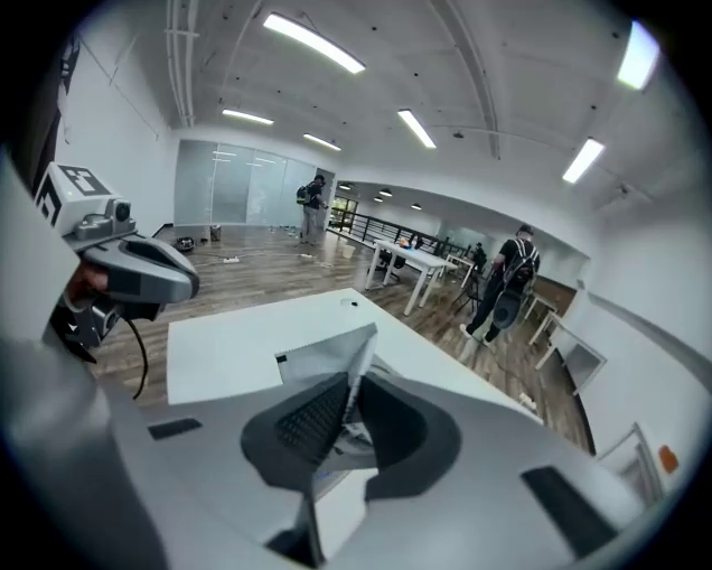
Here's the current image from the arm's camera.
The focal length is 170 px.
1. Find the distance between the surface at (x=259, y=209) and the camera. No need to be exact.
448 cm.
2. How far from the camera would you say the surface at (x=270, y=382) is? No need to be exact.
25 cm.
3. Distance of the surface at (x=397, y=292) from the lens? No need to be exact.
269 cm.
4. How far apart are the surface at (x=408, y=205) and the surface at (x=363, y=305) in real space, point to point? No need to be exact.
541 cm.
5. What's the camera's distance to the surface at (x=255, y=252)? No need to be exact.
278 cm.
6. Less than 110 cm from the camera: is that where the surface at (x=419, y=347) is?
Yes.
